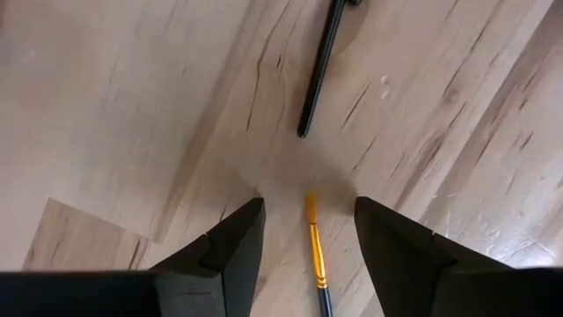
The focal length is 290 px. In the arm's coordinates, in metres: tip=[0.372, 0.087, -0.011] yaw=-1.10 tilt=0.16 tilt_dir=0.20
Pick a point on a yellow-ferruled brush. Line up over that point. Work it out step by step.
Yellow-ferruled brush: pixel (314, 254)
Going straight down, the gripper lands at: (314, 207)
Error right in the picture ~ -0.001 m
Error up in the picture ~ -0.019 m
Picture right, in the arm's axes = (cos(yaw), sin(yaw)) = (cos(-1.10), sin(-1.10)) = (0.454, -0.891)
Picture up, in the arm's axes = (-sin(yaw), cos(yaw)) = (0.891, 0.454)
Move = error right * picture right + error up * picture up = -0.001 * (0.454, -0.891) + (-0.019) * (0.891, 0.454) = (-0.017, -0.008) m
Goal = tip + move = (0.372, 0.087) + (-0.017, -0.008) = (0.355, 0.079) m
Length of the move = sqrt((-0.017)**2 + (-0.008)**2) = 0.019 m
Lined up already (within 0.02 m)? 0.019 < 0.02, so yes
